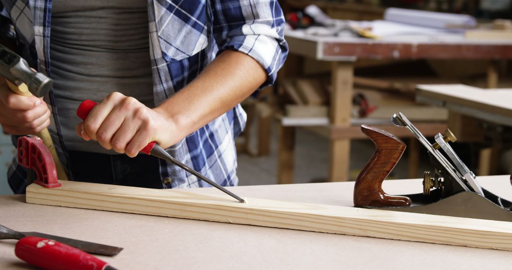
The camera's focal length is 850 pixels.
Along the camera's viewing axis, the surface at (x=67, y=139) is 5.0 feet out.
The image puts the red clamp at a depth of 4.4 feet.
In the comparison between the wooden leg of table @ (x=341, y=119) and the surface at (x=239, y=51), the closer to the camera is the surface at (x=239, y=51).
